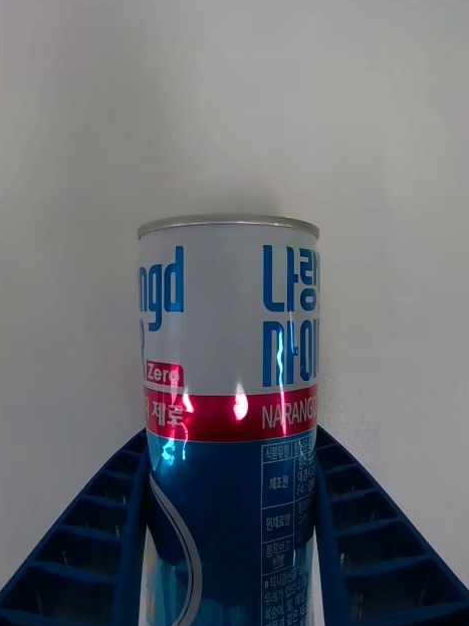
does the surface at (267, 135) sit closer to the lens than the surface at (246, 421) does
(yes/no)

no

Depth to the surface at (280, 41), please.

156 mm

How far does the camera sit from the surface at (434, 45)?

162 mm

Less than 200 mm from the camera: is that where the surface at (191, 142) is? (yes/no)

yes

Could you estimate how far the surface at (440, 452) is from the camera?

149 mm

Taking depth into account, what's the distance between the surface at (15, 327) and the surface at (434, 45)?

198 mm

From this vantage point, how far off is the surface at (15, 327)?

139 mm

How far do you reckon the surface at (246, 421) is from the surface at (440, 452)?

94 mm

